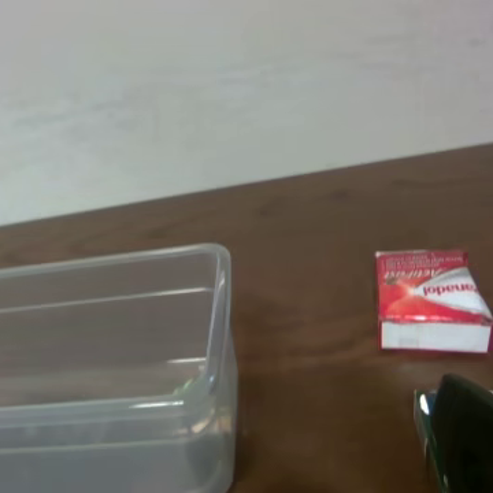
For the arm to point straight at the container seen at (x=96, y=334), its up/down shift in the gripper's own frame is 5.1in down.
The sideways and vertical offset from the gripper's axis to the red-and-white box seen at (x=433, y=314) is 5.7in right and 3.7in down.
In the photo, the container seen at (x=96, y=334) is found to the left of the gripper.
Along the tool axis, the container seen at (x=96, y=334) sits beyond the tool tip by 8.0in.
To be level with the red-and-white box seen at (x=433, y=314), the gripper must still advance 7.0in.
